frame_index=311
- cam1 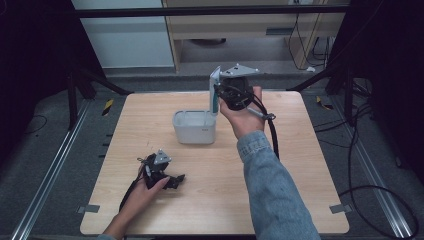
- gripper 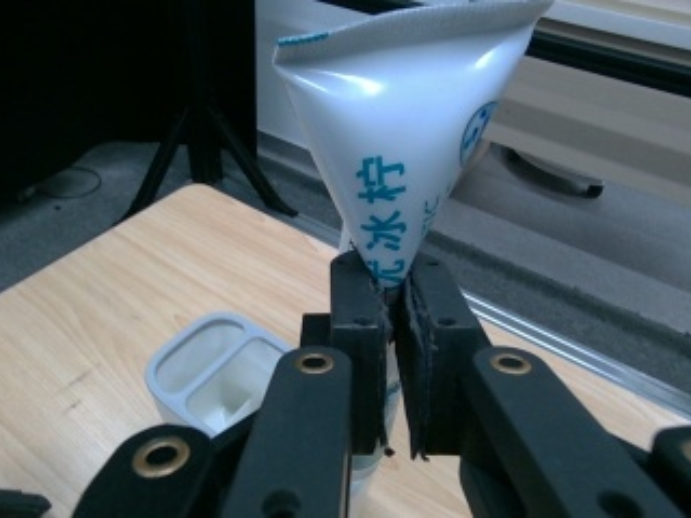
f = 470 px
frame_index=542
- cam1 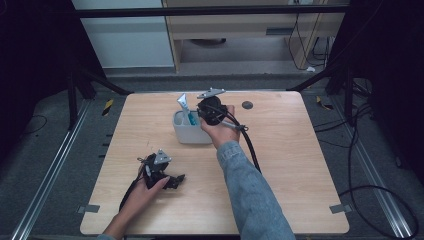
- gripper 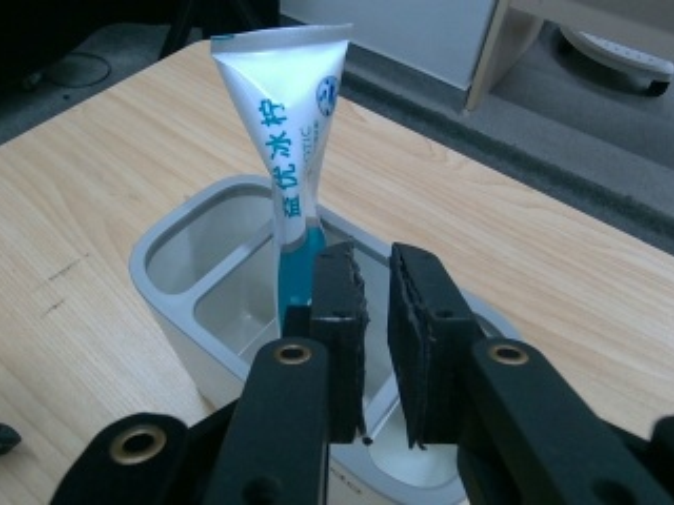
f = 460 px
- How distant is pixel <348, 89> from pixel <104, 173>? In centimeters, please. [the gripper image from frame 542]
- 126.3 centimeters or so.
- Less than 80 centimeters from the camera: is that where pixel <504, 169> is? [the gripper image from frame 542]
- no
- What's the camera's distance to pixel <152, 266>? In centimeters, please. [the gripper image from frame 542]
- It's about 18.3 centimeters away.
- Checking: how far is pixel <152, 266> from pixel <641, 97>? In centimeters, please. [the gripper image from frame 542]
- About 181.5 centimeters apart.
